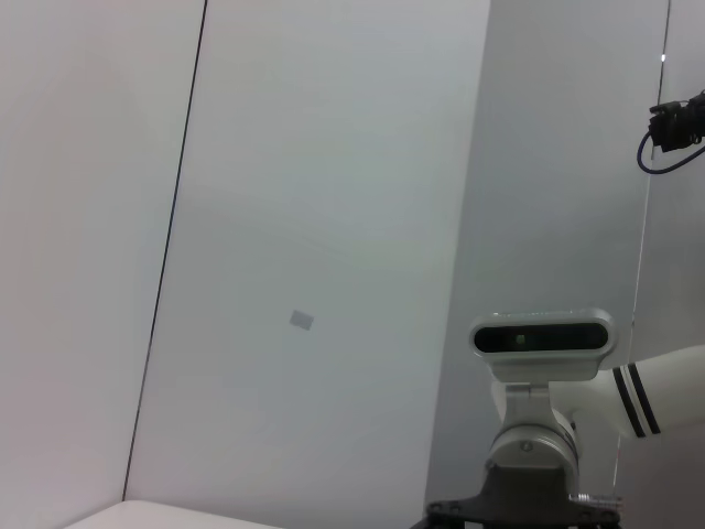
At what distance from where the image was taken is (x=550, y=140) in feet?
3.624

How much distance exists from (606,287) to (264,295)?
1.820 feet

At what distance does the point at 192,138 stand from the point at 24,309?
36.3 centimetres

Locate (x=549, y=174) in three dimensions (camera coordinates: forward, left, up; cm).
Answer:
(109.7, -33.2, 15.1)

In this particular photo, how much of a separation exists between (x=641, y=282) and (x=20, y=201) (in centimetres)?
91.1

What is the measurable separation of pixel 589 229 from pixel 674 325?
0.671 ft

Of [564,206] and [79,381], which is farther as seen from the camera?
[564,206]

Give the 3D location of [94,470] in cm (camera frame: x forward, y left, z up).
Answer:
(81.6, 30.2, -24.4)

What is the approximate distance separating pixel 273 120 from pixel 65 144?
32.1cm

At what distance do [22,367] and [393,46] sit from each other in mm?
632

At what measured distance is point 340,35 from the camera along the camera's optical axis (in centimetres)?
94.7

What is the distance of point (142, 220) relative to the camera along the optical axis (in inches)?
33.99

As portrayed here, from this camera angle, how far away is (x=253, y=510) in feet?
3.006

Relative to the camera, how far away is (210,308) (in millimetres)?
924

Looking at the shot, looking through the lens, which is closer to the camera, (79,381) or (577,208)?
(79,381)

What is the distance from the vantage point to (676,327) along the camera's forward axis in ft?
3.578

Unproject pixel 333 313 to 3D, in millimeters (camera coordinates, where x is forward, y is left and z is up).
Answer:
(945, 17, -65)

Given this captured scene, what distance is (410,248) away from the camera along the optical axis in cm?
96.0

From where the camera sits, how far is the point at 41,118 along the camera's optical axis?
649 millimetres

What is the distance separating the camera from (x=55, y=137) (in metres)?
0.673
